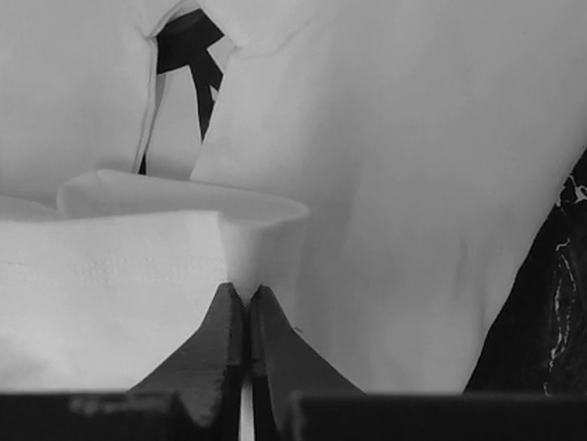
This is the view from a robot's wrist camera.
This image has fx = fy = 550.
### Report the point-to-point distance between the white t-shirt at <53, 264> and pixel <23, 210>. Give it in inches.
about 1.0 in

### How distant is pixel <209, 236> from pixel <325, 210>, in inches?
about 1.3 in

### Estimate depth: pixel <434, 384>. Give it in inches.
about 6.2 in

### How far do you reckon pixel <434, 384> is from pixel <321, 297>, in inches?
about 1.6 in

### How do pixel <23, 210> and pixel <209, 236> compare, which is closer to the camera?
pixel <209, 236>

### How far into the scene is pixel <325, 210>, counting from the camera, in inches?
about 6.2 in

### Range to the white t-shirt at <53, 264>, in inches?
about 6.6 in

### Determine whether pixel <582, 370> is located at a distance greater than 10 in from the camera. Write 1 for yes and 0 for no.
0

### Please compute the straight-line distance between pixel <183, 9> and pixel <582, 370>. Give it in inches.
about 6.0 in

